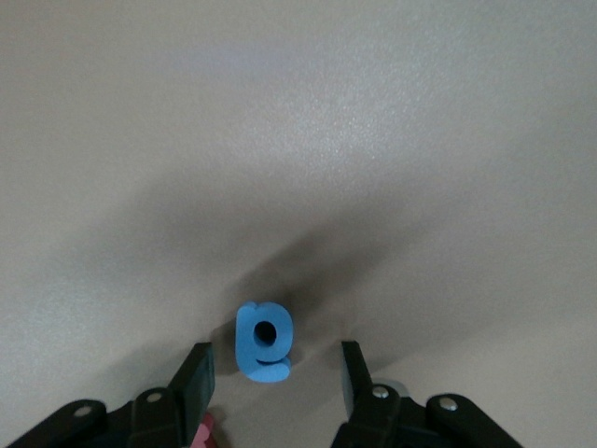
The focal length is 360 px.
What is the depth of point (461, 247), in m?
0.149
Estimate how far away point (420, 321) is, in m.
0.154
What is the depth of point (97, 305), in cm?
15.4
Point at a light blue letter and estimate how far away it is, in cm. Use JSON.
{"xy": [264, 341], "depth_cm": 15.4}
